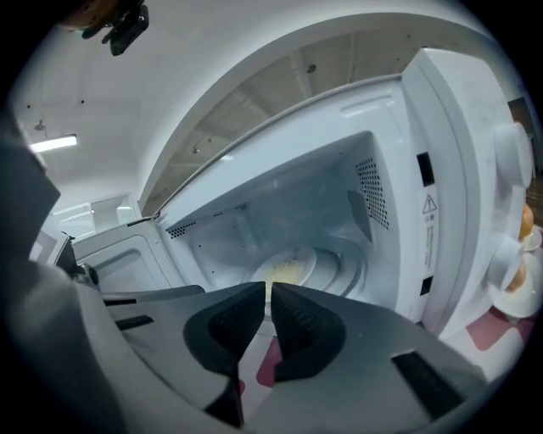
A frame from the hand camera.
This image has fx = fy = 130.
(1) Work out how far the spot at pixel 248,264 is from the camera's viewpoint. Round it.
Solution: The depth is 35 centimetres.
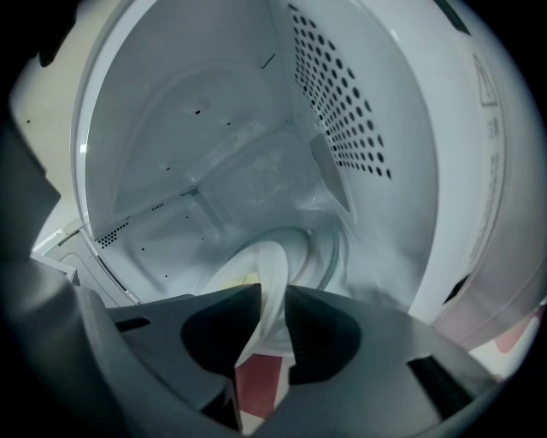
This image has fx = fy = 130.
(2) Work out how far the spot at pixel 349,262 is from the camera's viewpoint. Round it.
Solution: The depth is 12 centimetres.
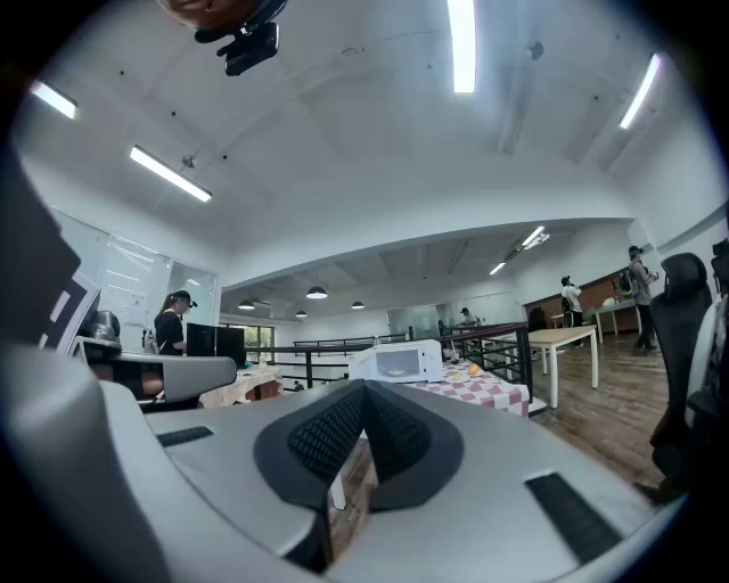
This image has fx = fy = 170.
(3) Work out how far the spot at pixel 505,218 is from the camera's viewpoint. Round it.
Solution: The depth is 169 centimetres.
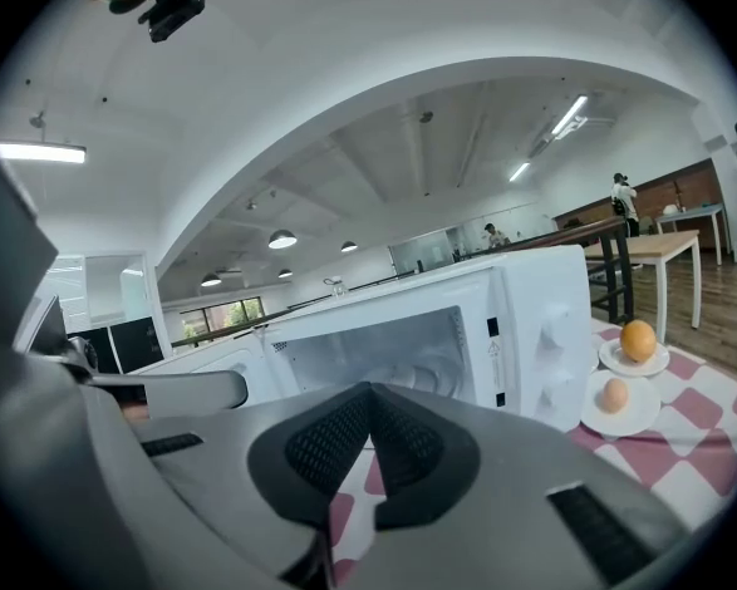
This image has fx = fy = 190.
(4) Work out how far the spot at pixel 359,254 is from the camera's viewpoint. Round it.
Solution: The depth is 518 centimetres.
